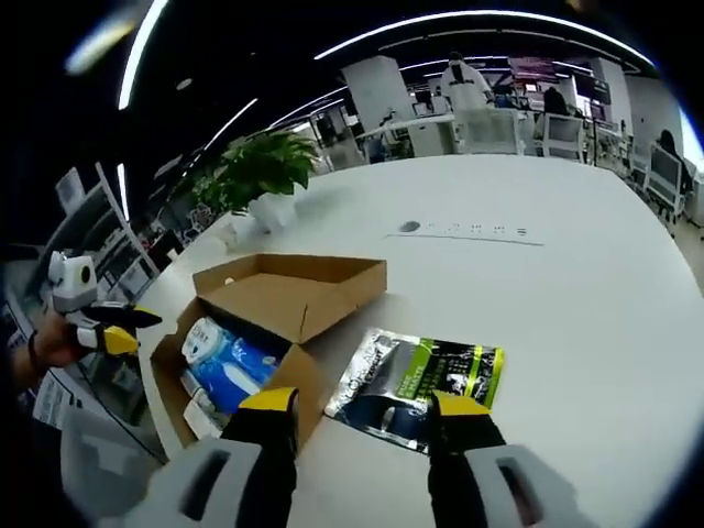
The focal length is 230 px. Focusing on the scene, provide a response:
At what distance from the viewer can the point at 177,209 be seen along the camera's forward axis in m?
4.41

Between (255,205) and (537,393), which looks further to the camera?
(255,205)

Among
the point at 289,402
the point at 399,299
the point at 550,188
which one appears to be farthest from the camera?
the point at 550,188

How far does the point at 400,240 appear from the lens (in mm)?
415

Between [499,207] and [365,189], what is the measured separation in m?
0.44

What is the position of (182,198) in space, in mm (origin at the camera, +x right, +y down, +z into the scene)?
(-4714, -2243, 4426)

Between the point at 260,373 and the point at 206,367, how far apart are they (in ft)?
0.38

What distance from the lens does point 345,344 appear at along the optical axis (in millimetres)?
280

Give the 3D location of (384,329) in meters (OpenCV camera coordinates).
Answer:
(0.027, 0.056, 0.279)

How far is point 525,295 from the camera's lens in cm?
23.7

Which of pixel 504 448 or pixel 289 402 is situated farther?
pixel 289 402

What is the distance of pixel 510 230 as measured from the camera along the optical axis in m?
0.33

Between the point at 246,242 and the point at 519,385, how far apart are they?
2.676 ft

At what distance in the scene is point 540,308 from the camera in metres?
0.21

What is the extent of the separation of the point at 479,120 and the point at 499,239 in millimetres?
1701

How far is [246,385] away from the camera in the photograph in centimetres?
20.1

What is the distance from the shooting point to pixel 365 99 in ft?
13.56

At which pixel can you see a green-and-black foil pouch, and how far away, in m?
(424, 374), 0.217 m

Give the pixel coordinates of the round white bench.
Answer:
[594, 286]
